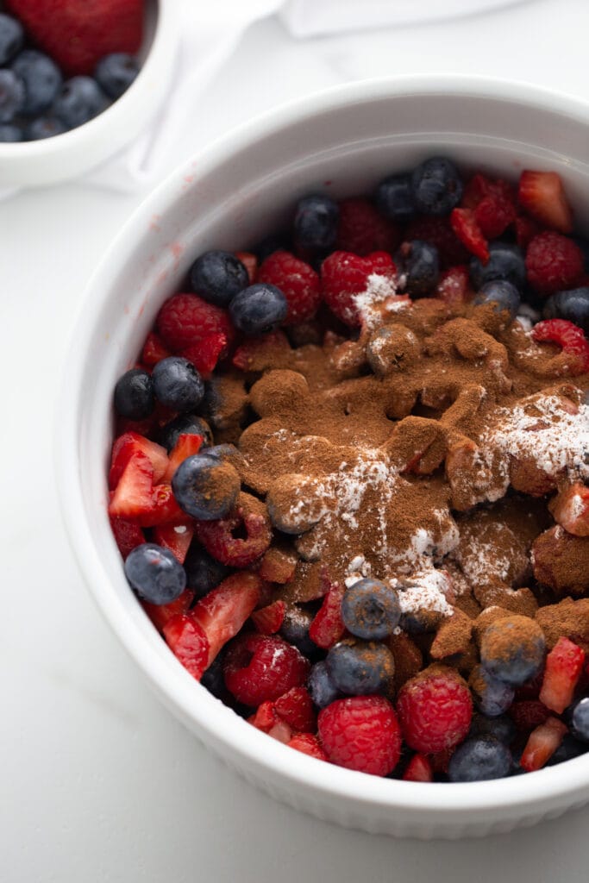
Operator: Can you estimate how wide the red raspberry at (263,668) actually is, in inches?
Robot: About 0.8 inches
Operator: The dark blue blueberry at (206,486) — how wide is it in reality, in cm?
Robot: About 1.6 centimeters
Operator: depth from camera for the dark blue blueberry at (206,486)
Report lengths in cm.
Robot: About 39.3 centimeters
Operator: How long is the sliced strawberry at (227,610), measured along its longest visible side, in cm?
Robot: About 2.6 centimeters
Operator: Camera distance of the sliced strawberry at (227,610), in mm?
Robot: About 400 millimeters
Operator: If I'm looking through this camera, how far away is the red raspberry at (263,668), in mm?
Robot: About 397 millimeters
